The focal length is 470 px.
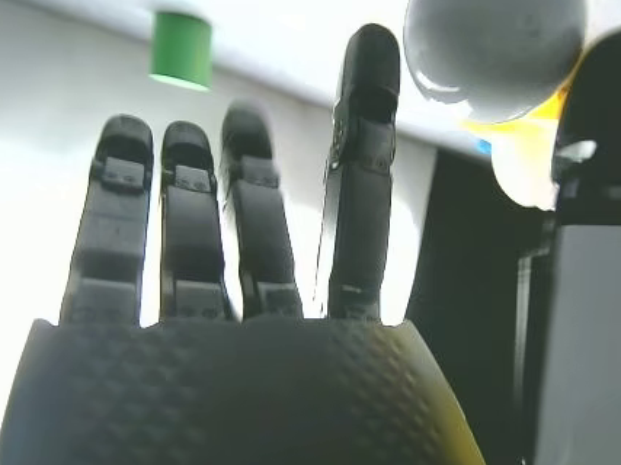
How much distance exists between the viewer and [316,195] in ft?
1.789

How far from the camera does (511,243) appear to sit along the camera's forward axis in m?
0.783

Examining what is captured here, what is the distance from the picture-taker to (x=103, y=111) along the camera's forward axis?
38.0 cm

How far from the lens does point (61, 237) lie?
37.5cm

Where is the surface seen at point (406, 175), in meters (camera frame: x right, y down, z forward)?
(0.134, -0.079, 0.651)

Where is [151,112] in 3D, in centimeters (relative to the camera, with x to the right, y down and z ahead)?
(-12.9, -9.7, 40.6)

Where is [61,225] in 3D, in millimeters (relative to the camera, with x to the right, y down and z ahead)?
(-191, -4, 374)

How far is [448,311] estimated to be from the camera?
0.748m

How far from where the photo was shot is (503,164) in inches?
10.21

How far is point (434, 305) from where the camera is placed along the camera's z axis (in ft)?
2.430

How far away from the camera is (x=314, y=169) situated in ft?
1.776

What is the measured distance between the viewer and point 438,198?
0.721 m
